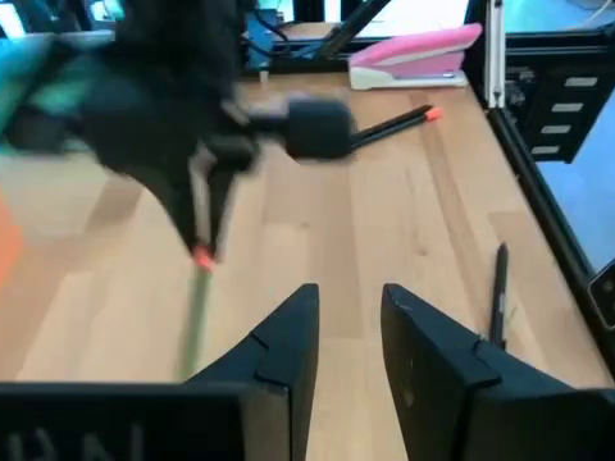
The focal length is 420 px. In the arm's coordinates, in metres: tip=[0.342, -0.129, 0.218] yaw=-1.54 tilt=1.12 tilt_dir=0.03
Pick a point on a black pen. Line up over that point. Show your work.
Black pen: at (502, 260)
Going straight down, the gripper lands: below the image
Gap right in the image ≈ 0.166 m
Gap up in the image ≈ 0.191 m
Image right, in the arm's axes = (cos(yaw), sin(yaw)) = (cos(-1.54), sin(-1.54)) = (0.031, -1.000)
Image up, in the arm's axes = (-sin(yaw), cos(yaw)) = (1.000, 0.031)
Move = gap right · image right + gap up · image up = 0.166 · (0.031, -1.000) + 0.191 · (1.000, 0.031) = (0.196, -0.160) m
Goal = tip + move = (0.342, -0.129) + (0.196, -0.160) = (0.538, -0.289) m
Length of the move = √(0.196² + (-0.160)²) = 0.253 m
Already lined up (within 0.02 m)? 0.253 ≥ 0.02, so no
